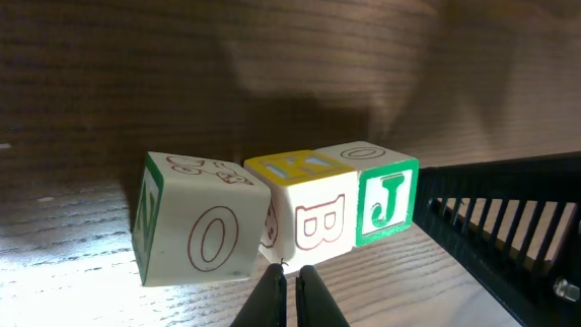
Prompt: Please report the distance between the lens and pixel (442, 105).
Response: 17.0 cm

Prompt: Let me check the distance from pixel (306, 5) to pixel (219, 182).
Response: 7.3 cm

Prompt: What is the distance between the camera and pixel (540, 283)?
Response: 10.4 cm

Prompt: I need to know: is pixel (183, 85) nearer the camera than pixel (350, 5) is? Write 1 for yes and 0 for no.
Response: 1

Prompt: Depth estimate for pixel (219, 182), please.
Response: 8.6 cm

